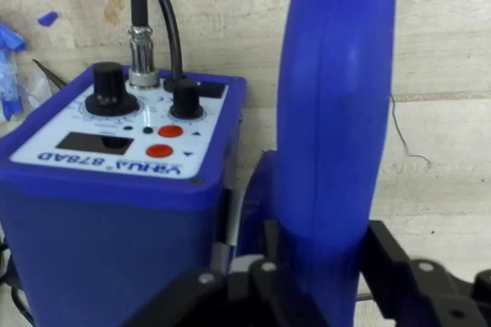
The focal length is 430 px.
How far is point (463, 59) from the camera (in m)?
0.26
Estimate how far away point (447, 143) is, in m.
0.29
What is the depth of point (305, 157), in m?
0.14
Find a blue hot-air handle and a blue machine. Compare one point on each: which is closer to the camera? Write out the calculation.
Blue hot-air handle: pixel (337, 47), depth ≈ 12.3 cm
Blue machine: pixel (111, 173), depth ≈ 17.0 cm
Compare the depths: 12.3 < 17.0
Answer: blue hot-air handle
